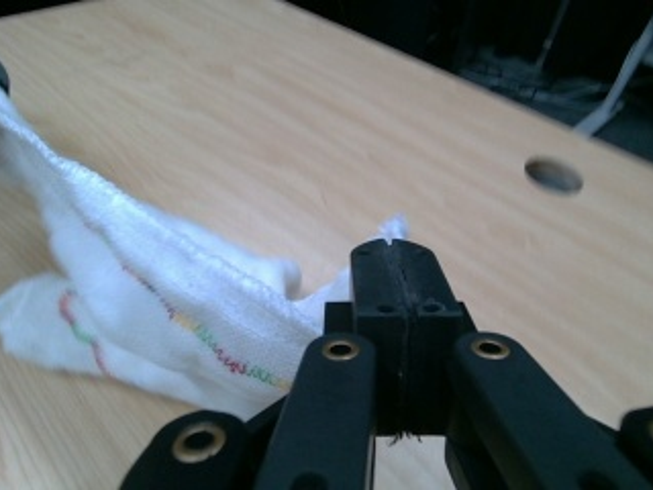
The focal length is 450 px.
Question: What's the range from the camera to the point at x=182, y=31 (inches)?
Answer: 19.8 inches

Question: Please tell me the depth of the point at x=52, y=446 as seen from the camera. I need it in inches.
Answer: 8.0 inches

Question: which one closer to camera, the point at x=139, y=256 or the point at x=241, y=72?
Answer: The point at x=139, y=256

